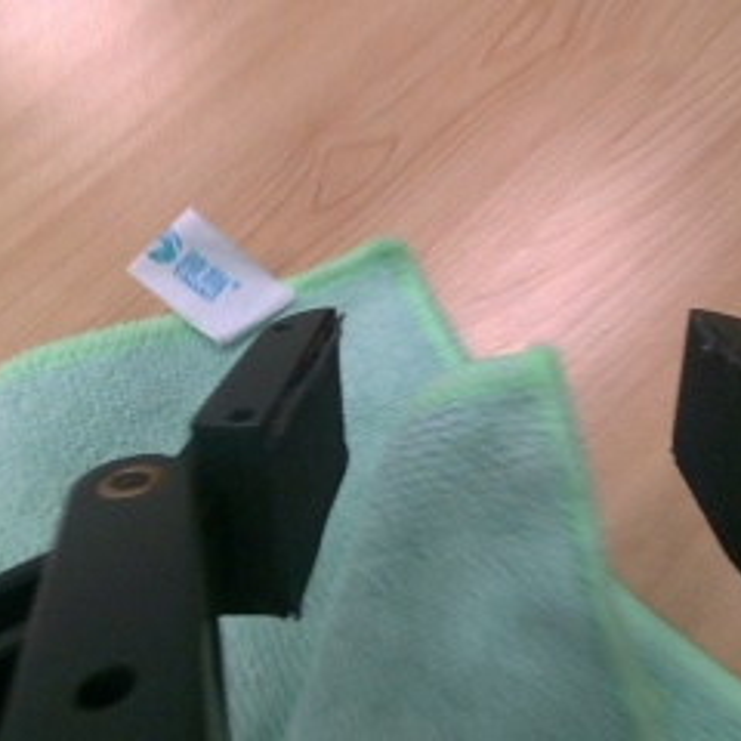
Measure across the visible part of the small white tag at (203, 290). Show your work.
Real size ≈ 2.2 cm
Opposite edges: (182, 317), (237, 251)
Apparent size = √((237 - 182)² + (317 - 251)²) = 86 px
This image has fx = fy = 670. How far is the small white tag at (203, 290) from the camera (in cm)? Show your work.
Depth = focal length × real size / apparent size = 670 × 2.2 / 86 = 17.1 cm
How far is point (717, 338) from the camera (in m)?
0.097
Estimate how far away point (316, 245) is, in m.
0.177
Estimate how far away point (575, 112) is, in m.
0.192
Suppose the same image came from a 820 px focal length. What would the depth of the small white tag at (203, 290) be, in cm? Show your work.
Depth = focal length × real size / apparent size = 820 × 2.2 / 86 = 21.0 cm
